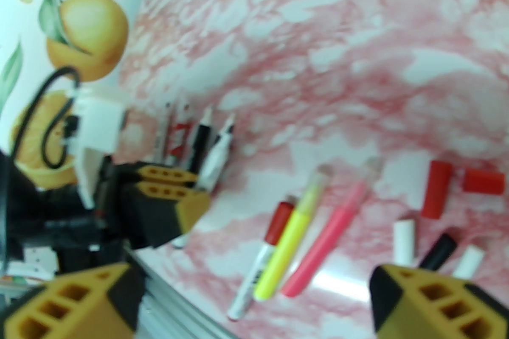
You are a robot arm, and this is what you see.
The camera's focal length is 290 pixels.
Input: Pushing the black cap at 440,250 over toward the yellow pen at 292,237: left or right, camera view?
(a) right (b) left
Output: b
Input: If the black cap at 440,250 were knocked directly away from the red cap at 278,221, would it slide toward the right or left edge of the picture?
(a) left (b) right
Output: b
Input: Flicking between left and right images of a stereo camera here, which would appear to jump less: the red cap at 278,221 or the black cap at 440,250?
(a) the black cap (b) the red cap
Output: b
